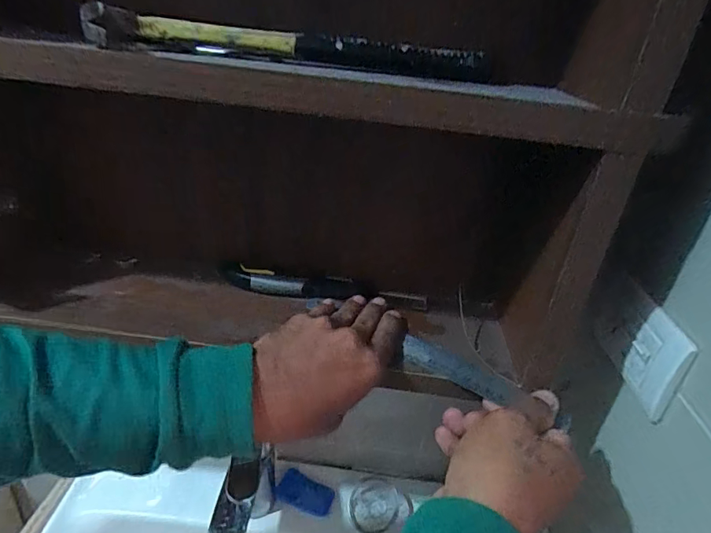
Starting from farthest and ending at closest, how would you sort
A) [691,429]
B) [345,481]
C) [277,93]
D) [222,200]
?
[345,481] > [222,200] > [691,429] > [277,93]

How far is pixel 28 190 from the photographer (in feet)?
1.179

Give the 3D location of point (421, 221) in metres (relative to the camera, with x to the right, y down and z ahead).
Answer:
(0.060, -0.041, 0.414)

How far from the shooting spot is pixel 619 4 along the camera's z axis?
0.868ft

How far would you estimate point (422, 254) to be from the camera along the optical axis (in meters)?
0.450

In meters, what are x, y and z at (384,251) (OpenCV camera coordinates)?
(0.029, -0.015, 0.452)

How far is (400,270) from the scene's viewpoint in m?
0.469

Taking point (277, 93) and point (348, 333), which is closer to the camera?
point (277, 93)

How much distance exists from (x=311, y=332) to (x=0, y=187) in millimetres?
268

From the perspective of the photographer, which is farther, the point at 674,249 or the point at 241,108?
the point at 674,249

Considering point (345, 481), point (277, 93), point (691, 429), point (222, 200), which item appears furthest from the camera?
point (345, 481)

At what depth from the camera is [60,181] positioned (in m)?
0.357

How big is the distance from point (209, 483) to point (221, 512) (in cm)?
15.9

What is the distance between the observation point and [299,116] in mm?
288

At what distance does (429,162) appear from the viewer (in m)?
0.350

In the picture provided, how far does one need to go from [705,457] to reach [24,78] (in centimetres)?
48.6

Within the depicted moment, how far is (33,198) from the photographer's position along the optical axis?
0.366 meters

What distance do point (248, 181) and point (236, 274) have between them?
105mm

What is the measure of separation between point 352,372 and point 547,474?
0.133 metres

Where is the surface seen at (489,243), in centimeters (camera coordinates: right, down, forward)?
(12.6, -2.2, 42.7)

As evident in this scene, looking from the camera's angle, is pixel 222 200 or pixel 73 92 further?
pixel 222 200

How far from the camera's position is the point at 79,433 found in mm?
263

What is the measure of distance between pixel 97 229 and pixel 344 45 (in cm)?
27.3
